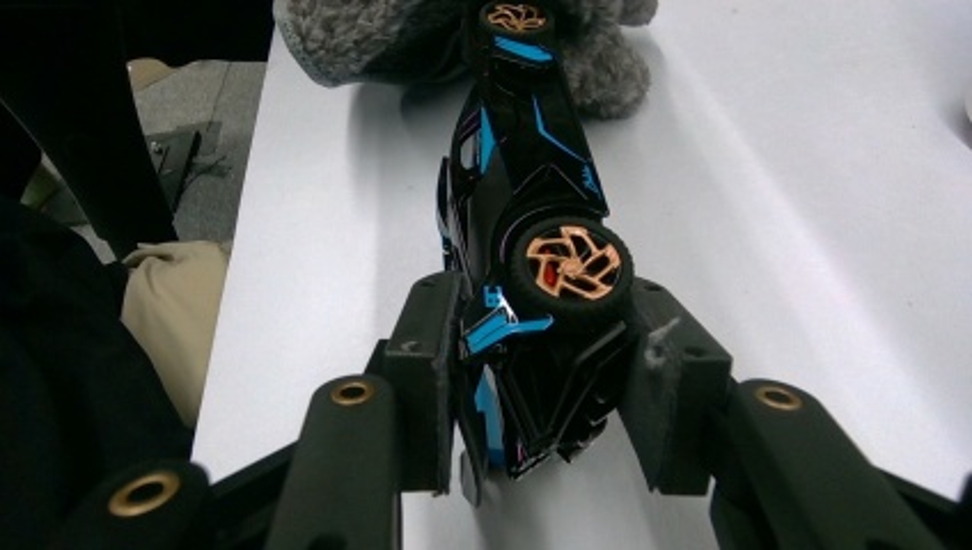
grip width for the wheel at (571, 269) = 0.7 in.
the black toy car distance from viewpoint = 3.1 in.
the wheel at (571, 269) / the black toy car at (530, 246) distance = 0.3 in.
